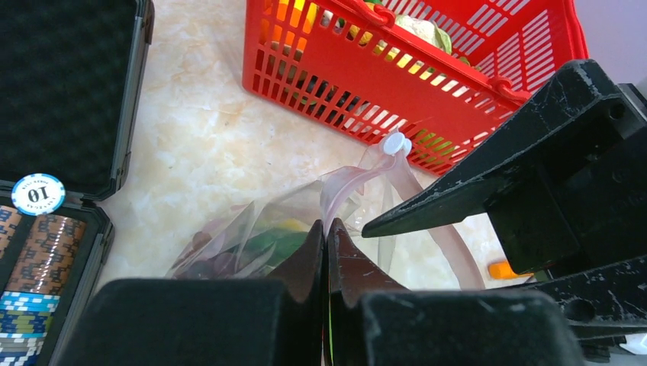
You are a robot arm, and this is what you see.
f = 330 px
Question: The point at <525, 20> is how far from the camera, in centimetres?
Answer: 55.6 centimetres

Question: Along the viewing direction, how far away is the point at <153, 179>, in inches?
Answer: 16.1 inches

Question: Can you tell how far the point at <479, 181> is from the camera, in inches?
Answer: 5.8 inches

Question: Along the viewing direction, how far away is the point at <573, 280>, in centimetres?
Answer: 11.7 centimetres

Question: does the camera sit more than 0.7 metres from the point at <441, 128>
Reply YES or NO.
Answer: NO

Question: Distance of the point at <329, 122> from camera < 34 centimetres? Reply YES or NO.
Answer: NO

